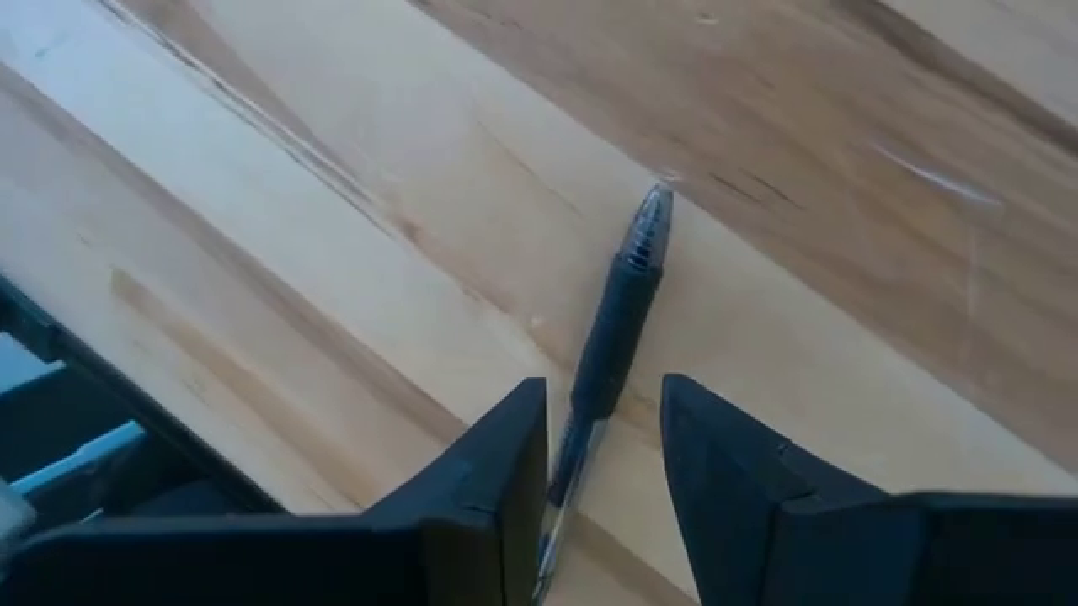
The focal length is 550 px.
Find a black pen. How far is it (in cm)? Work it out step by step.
Pixel: (610, 344)
Opposite edges: (573, 386), (616, 400)
Size in pixels = √((616 − 573)² + (400 − 386)²) = 45 px
Actual size ≈ 1.1 cm
Distance = focal length × actual size / size in pixels = 550 × 1.1 / 45 = 13.4 cm
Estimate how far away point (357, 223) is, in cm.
14.4
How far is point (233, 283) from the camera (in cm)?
17.4
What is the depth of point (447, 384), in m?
0.155
